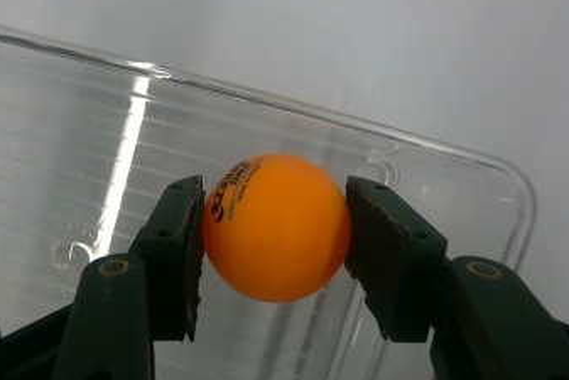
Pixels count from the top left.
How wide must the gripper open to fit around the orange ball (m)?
Roughly 0.034 m.
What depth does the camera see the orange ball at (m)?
Roughly 0.075 m.
